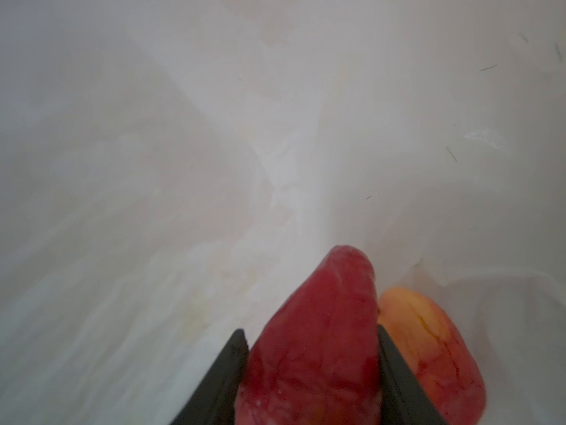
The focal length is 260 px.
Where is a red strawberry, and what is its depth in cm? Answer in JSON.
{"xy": [310, 380], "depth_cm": 7.0}
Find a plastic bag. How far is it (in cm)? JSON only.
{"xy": [181, 126], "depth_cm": 24.8}
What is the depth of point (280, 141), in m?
0.211
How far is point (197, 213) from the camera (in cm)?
22.0
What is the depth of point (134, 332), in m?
0.212
